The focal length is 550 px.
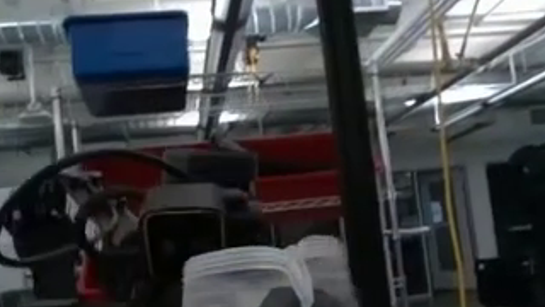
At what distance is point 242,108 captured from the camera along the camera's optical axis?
4.739 metres

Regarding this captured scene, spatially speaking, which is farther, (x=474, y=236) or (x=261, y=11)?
(x=474, y=236)

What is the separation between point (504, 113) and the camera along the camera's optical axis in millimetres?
5695

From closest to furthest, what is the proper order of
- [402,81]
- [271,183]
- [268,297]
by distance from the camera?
[268,297] → [271,183] → [402,81]

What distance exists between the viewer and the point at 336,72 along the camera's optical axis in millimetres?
651

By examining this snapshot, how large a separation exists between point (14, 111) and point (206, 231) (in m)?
5.060

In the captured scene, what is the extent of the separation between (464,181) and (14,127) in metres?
4.267

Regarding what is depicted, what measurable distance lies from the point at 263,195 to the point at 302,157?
0.778 feet

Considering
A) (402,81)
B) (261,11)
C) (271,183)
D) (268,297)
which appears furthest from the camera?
(402,81)

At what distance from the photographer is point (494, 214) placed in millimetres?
5464

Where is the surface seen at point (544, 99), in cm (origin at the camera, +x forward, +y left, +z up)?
(572.1, -272.6, 52.4)

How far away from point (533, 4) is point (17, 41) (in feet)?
13.314

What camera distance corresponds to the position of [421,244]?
5.257 m

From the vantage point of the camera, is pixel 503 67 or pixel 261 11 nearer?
pixel 261 11

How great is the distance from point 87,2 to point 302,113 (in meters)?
1.910

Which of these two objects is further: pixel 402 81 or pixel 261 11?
pixel 402 81

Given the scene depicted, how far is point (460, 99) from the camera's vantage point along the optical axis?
5.575 m

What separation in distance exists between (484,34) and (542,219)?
4.692 meters

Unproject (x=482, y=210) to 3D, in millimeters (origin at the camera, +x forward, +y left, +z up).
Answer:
(5460, -2063, -570)

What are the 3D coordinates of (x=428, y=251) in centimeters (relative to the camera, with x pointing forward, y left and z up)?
(524.2, -148.3, -94.0)

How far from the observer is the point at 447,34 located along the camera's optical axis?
16.145ft

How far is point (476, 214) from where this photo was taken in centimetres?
545.4

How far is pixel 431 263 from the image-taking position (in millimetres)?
5230
